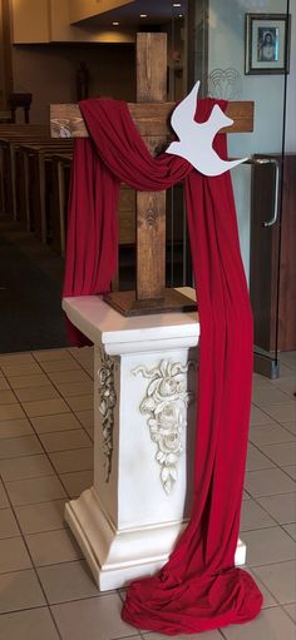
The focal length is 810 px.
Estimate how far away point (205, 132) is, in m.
2.094
